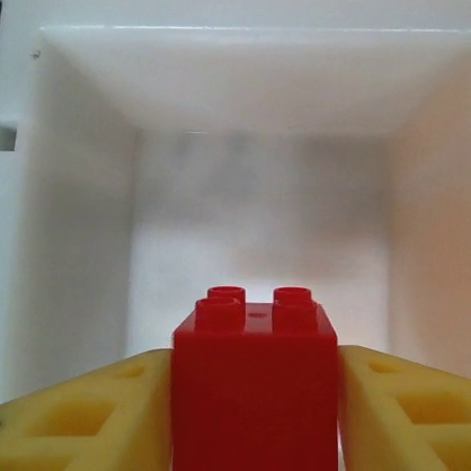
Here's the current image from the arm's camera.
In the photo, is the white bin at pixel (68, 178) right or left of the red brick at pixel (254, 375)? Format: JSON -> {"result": "left"}
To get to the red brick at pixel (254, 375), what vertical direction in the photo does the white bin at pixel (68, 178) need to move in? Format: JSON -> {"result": "down"}
